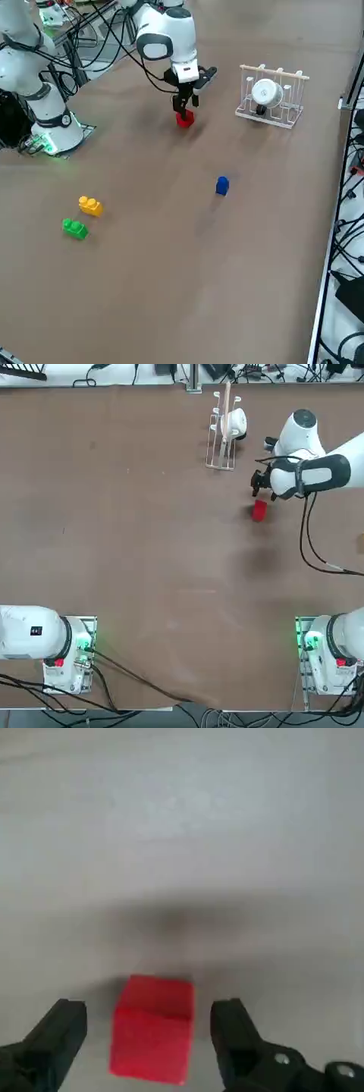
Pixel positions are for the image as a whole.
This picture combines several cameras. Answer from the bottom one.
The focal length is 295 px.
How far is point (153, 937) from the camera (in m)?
0.21
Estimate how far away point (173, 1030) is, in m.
0.17
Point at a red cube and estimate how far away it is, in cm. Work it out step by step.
Pixel: (152, 1029)
Endpoints: (112, 1024), (193, 1034)
Size in the image = sqrt((193 - 112)**2 + (1034 - 1024)**2) = 82 px
Physical size ~ 4.6 cm
Distance = focal length * physical size / size in the image = 295 * 4.6 / 82 = 16.5 cm
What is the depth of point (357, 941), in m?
0.20
